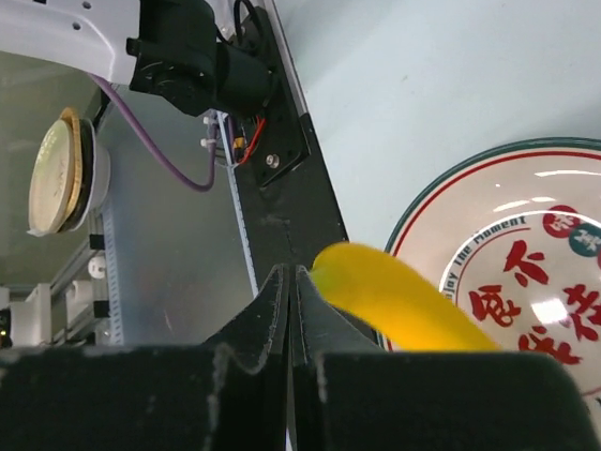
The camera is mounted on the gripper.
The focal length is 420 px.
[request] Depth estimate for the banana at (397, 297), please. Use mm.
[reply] 189 mm.
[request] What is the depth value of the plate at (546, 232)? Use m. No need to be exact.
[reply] 0.24 m.
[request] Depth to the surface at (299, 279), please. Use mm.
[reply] 123 mm.
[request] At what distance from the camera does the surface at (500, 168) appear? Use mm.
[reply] 248 mm.
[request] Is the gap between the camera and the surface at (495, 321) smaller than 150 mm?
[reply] No.
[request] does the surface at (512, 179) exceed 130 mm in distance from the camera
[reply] Yes.
